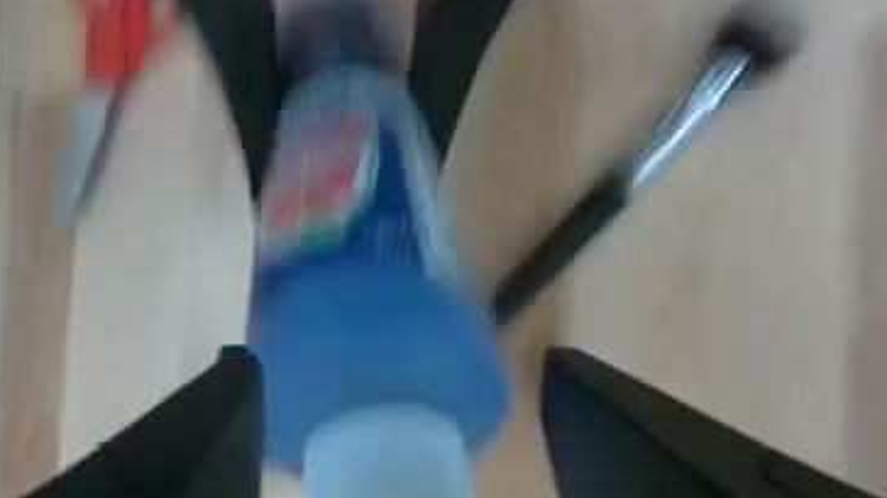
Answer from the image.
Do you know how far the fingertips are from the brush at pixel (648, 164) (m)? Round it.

0.17

